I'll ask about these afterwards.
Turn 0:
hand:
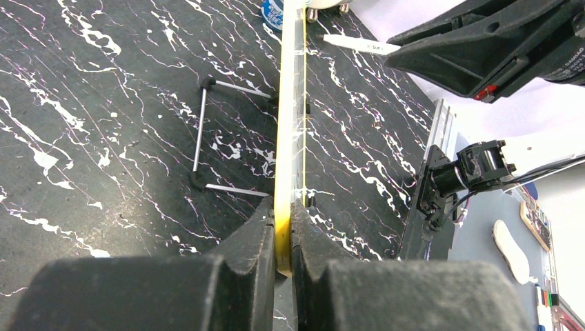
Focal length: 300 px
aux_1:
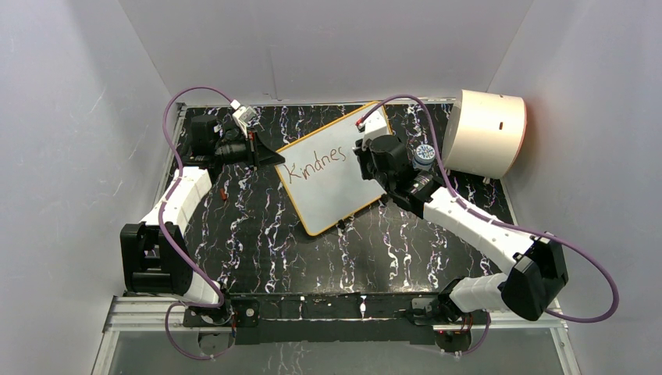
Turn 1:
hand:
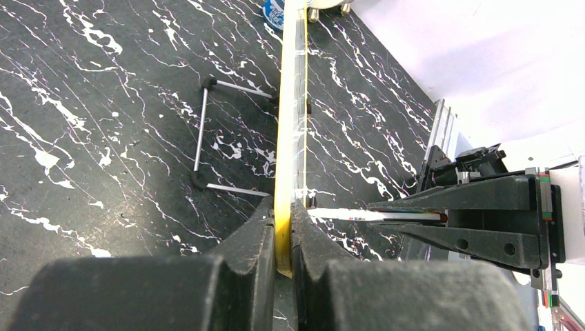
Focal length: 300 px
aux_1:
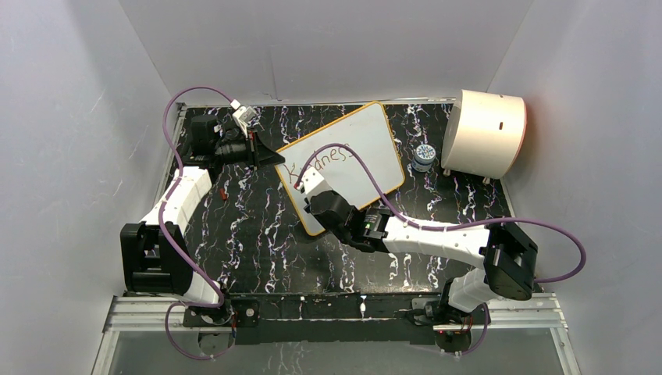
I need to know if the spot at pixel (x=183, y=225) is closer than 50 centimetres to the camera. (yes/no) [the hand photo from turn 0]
Yes.
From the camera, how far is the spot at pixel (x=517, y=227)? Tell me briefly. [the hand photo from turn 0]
Roughly 80.3 centimetres from the viewpoint.
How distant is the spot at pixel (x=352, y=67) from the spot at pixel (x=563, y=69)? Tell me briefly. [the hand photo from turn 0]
approx 43.0 centimetres
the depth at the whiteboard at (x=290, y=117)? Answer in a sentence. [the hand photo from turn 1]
The whiteboard at (x=290, y=117) sits about 13.4 centimetres away.
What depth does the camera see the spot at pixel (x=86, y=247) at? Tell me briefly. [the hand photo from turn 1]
Approximately 27.5 centimetres.
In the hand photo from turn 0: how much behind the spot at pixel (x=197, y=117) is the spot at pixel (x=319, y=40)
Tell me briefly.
Looks like 20.6 centimetres.
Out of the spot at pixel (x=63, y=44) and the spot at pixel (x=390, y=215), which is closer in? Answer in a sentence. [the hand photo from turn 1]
It's the spot at pixel (x=390, y=215).
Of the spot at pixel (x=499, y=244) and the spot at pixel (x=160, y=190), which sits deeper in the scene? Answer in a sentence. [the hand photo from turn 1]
I'd go with the spot at pixel (x=160, y=190).
